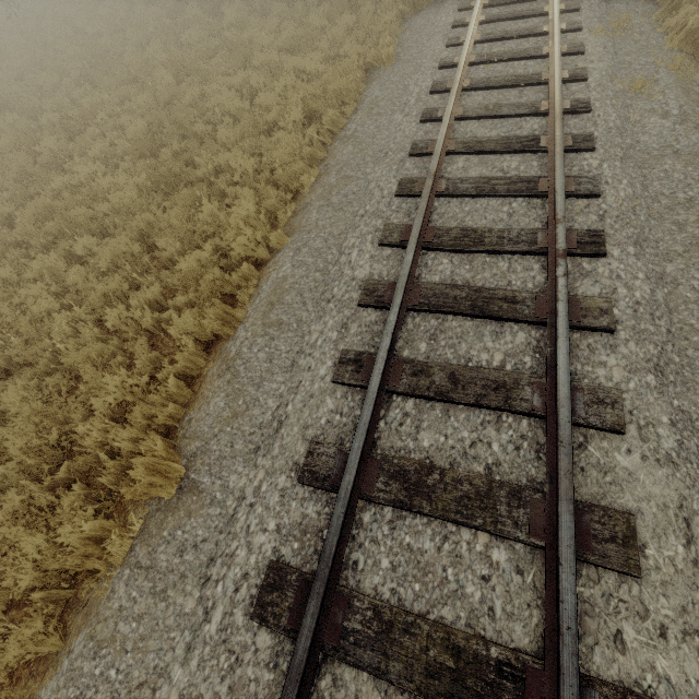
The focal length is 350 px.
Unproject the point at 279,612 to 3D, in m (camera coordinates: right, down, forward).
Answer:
(-0.51, 1.91, 2.54)

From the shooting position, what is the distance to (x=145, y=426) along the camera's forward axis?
165 inches

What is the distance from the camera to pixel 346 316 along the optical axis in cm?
397

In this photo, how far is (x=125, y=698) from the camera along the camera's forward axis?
2.61 meters

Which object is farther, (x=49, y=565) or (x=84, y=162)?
(x=84, y=162)

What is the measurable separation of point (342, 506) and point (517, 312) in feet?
8.14

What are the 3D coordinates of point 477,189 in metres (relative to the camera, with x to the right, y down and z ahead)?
(1.70, -2.12, 4.62)

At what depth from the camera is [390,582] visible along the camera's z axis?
2557mm

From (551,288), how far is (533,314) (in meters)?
0.36

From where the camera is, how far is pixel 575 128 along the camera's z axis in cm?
504

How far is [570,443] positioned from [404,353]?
160 centimetres

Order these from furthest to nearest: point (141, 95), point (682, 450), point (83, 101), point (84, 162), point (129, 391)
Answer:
point (83, 101) > point (141, 95) > point (84, 162) > point (129, 391) > point (682, 450)

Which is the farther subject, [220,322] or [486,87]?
[486,87]

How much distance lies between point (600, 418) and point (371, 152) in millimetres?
5299

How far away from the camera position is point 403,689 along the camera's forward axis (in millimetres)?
2242

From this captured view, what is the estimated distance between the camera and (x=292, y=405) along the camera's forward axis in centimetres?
354

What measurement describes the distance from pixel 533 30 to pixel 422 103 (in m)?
3.03

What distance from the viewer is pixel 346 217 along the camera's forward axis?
5.16 m

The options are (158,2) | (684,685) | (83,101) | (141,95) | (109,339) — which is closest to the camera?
(684,685)

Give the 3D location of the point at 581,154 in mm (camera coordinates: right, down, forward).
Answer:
(3115, -2617, 4691)

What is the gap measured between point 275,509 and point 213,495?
731 mm

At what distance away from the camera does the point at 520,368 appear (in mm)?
3244

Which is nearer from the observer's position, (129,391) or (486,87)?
(129,391)
